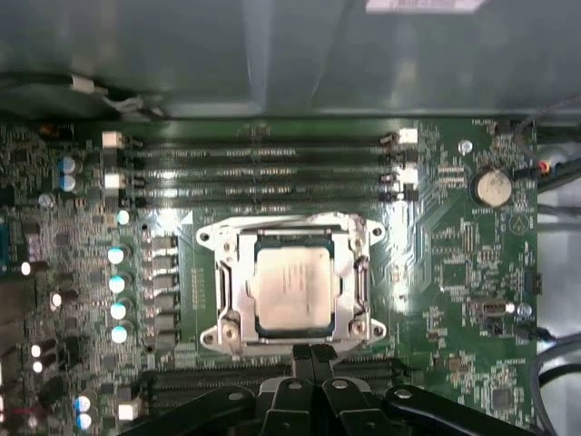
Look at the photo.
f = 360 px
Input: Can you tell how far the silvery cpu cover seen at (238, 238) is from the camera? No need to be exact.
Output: ~19cm
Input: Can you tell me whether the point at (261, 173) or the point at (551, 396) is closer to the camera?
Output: The point at (261, 173)
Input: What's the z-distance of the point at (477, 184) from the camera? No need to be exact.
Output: ~20cm
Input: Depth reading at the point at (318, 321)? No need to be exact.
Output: ~19cm
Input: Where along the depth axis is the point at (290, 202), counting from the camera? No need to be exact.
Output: ~20cm
